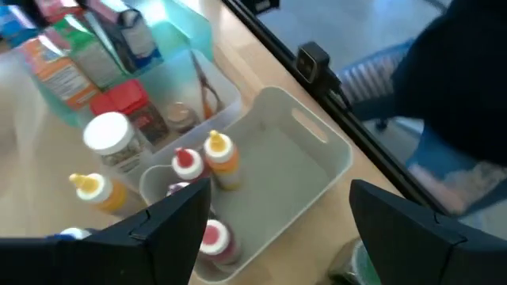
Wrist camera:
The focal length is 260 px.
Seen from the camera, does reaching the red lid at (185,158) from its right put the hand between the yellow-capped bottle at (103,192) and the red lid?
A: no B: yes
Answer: A
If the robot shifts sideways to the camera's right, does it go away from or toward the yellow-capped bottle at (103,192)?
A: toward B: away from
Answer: B
